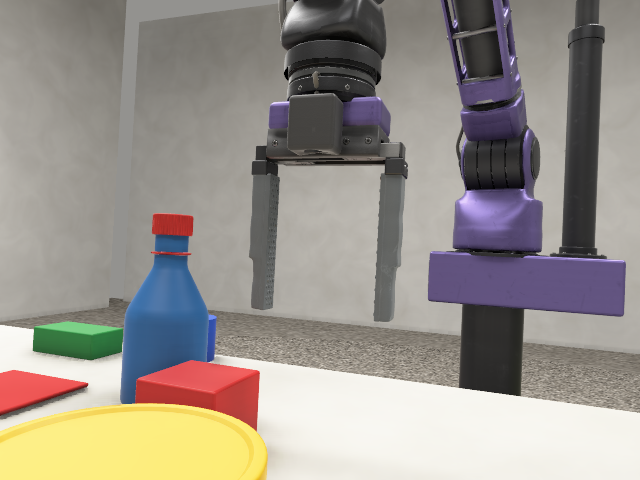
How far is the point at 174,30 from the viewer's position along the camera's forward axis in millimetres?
6682

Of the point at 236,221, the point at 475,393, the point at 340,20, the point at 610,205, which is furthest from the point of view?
the point at 236,221

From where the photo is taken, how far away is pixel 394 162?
310mm

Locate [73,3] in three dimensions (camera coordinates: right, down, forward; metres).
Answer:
(-2.859, -2.743, 5.433)

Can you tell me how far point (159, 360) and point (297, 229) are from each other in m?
5.600

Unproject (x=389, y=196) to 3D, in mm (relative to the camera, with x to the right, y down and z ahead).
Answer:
(46, -29, 312)

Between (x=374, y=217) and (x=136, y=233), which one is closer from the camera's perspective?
(x=374, y=217)

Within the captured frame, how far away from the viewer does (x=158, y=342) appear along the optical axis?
375 mm

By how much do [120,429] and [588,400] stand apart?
3.531 metres

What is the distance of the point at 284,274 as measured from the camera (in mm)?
6004

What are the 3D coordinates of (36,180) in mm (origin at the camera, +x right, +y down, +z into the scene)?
(-3072, -645, 5076)

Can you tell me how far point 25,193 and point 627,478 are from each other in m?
5.753

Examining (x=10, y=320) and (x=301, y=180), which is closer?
(x=10, y=320)

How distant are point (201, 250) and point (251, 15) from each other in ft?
10.621

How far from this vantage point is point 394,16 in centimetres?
565.5

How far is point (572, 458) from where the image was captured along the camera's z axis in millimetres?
332

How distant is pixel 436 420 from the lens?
0.395 metres

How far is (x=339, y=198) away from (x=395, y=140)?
966 mm

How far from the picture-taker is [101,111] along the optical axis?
589.4 cm

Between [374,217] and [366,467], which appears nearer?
[366,467]

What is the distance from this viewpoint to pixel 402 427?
375mm

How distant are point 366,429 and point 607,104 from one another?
5.630 metres

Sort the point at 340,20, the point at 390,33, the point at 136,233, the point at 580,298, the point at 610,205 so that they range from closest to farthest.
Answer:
the point at 340,20 → the point at 580,298 → the point at 610,205 → the point at 390,33 → the point at 136,233
